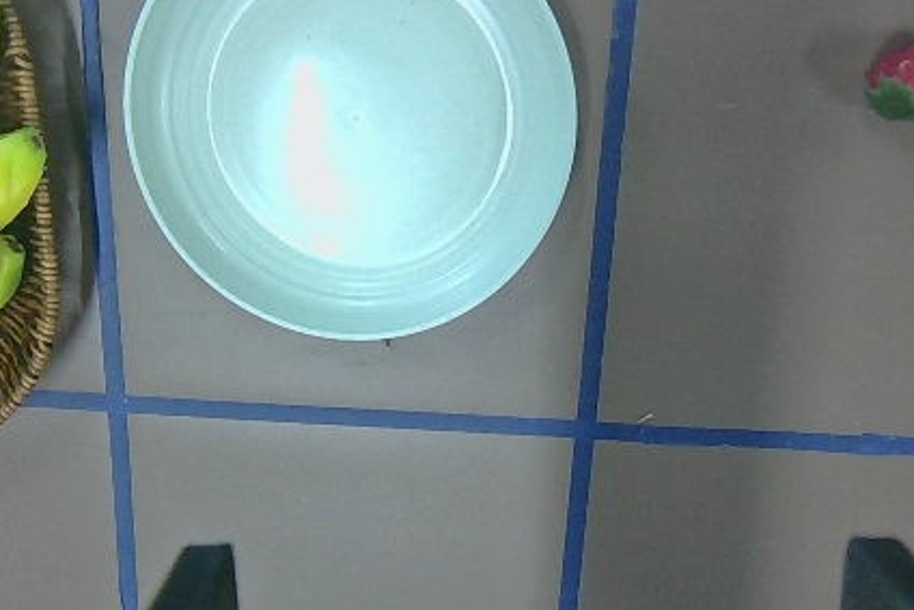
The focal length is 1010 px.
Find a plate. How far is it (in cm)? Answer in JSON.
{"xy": [350, 98], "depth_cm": 45.1}
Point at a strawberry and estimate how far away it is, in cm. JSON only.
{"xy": [906, 82], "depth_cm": 41.7}
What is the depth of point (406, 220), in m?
0.466
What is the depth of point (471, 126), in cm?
45.1
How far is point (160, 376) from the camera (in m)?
0.506
